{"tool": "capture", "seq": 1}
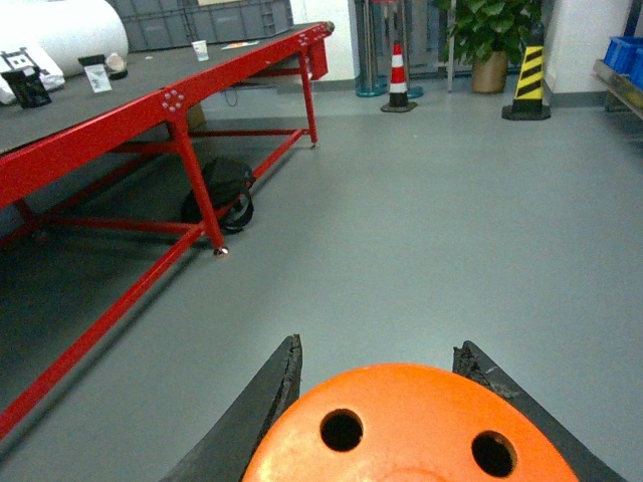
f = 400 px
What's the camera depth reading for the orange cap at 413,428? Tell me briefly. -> Roughly 6.2 cm from the viewpoint.
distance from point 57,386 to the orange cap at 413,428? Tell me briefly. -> Roughly 174.9 cm.
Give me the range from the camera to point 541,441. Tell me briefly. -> Depth: 6.4 cm.
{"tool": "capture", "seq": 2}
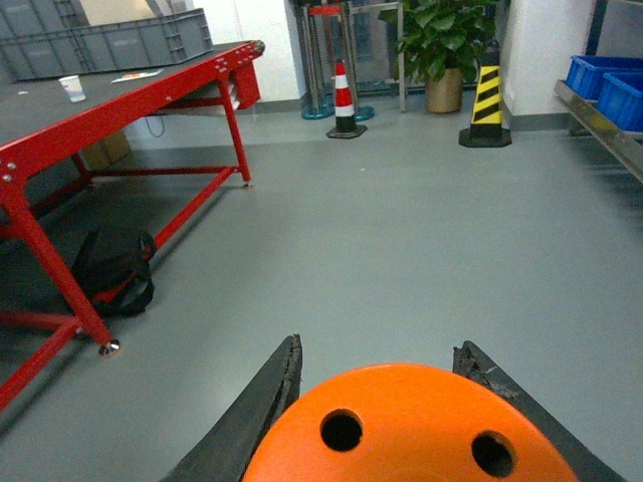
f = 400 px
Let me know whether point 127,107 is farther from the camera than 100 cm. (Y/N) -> Y
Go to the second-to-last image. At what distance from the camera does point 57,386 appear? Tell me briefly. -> 143.1 cm from the camera.
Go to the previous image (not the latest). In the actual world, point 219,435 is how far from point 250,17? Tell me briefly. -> About 295.1 cm.
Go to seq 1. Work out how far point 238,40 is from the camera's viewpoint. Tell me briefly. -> 259.5 cm, roughly.
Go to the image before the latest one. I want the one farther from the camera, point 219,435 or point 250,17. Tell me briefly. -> I think point 250,17.
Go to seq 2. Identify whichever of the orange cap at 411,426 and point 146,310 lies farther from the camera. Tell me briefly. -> Looks like point 146,310.
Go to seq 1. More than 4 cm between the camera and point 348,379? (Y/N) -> Y
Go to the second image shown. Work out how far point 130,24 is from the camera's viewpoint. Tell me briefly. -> The depth is 206.7 cm.
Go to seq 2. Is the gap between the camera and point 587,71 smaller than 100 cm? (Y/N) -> N
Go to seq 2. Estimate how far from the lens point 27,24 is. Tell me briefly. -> Estimated at 224.1 cm.
